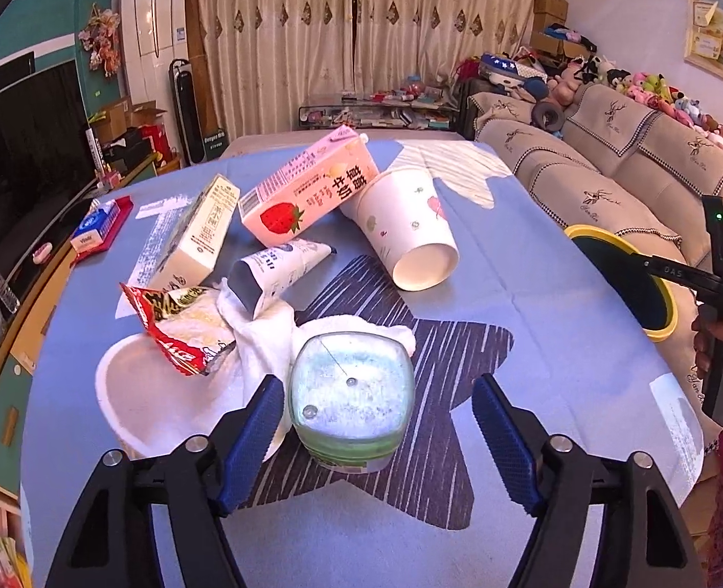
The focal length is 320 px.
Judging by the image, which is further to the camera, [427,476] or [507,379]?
[507,379]

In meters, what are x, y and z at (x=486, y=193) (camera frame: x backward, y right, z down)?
(-0.370, 0.160, -0.131)

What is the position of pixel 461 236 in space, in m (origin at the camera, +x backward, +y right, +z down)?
(-0.301, 0.100, -0.058)

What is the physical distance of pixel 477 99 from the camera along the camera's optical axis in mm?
1788

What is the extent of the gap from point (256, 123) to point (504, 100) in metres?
2.012

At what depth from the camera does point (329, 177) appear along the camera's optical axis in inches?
9.95

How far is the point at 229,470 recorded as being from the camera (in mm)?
63

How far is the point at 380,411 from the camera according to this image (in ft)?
0.366

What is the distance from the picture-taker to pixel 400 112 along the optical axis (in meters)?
2.194

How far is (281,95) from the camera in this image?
88.65 inches

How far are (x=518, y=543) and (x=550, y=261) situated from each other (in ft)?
0.863

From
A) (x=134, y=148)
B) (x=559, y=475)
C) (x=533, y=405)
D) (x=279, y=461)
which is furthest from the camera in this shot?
(x=134, y=148)

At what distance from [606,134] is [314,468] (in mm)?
2130

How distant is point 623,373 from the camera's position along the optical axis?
0.620 feet

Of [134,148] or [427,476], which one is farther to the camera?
[134,148]

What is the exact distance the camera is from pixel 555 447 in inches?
2.46

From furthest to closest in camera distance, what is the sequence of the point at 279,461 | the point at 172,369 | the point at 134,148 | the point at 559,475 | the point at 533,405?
1. the point at 134,148
2. the point at 533,405
3. the point at 279,461
4. the point at 172,369
5. the point at 559,475

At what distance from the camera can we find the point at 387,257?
0.228m

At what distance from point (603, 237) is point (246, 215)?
53.9cm

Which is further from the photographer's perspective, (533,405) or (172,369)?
(533,405)

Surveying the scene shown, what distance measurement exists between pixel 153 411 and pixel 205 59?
9.750ft

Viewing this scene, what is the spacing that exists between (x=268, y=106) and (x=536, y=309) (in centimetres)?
278.1

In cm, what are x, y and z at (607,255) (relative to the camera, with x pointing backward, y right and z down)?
(-42.5, 42.9, -7.1)
